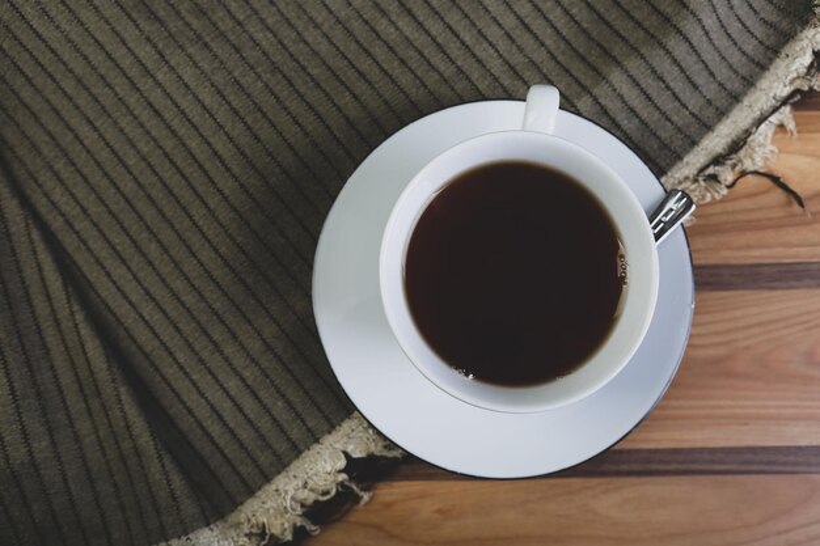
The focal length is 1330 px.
(1) does the white coffee cup @ column 594, row 182 sit further than 10 in away from the lens
Solution: yes
(2) camera to the metal spoon @ column 670, row 214 distance pls
I need it in inches. Just the number.
Solution: 19.7
(3) Depth to the white saucer @ column 423, row 400, please. I need it in inches. Just the number.
Solution: 19.9
(4) What is the Euclidean distance between the metal spoon @ column 670, row 214 and the white coffee cup @ column 594, row 182 in inches? Just the number.
Solution: 1.6
(5) How far do you reckon point column 8, row 447 is from the white saucer @ column 423, row 400 in inches? Just the number.
Solution: 6.4
(6) Say how far point column 599, row 339 is from point column 335, row 76. I need it in inches. Just the number.
Solution: 5.9
(7) How far does the camera sit from point column 739, row 413 in inches? Just the number.
Solution: 20.9
